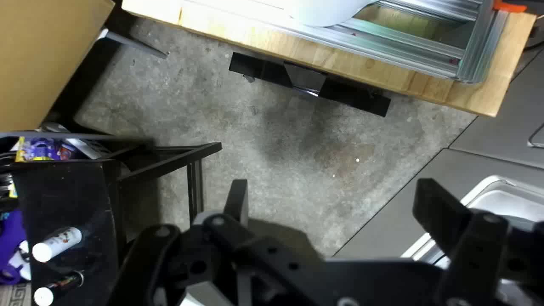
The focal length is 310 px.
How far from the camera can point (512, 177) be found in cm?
80.2

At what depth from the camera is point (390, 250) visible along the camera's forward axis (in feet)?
3.362

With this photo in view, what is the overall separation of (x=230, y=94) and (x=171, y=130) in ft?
1.046

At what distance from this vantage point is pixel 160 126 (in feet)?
4.670

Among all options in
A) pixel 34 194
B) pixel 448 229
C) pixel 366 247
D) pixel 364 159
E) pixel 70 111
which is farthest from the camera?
pixel 70 111

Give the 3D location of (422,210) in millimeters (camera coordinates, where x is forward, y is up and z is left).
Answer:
(152, -27, -73)

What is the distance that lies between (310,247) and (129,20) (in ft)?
4.225

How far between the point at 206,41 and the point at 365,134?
78.8 centimetres

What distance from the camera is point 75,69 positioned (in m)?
0.949

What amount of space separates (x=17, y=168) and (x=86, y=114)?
81.0 cm

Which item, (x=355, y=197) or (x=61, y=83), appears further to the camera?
(x=355, y=197)

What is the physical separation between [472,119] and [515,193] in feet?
1.813

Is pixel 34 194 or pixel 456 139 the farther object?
pixel 456 139

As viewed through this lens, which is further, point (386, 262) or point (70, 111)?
point (70, 111)

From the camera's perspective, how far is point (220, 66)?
4.446ft

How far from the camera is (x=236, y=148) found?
1.384 meters

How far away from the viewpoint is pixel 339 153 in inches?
52.10

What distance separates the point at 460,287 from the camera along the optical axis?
7.6cm

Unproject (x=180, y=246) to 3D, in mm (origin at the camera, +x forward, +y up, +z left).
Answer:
(111, -33, 33)

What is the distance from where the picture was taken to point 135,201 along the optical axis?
4.828 feet

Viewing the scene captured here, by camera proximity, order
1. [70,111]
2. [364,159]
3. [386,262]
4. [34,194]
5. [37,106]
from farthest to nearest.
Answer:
[70,111] → [364,159] → [37,106] → [34,194] → [386,262]

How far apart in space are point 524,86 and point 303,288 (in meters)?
1.374

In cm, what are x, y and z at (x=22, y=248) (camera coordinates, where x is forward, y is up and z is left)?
(121.8, -36.6, 98.2)
